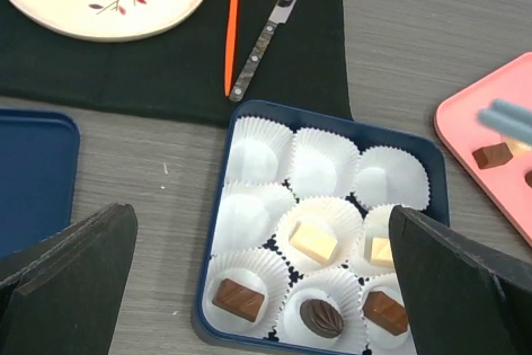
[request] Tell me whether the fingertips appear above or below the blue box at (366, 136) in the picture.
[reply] Below.
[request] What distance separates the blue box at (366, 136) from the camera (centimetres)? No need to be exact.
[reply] 39 centimetres.
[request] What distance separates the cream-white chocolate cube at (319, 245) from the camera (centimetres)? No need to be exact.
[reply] 35 centimetres.
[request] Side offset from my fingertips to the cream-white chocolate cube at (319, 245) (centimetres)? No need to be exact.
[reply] Right by 4 centimetres.
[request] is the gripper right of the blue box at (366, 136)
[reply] No.
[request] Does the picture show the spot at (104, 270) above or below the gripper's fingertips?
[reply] Below.
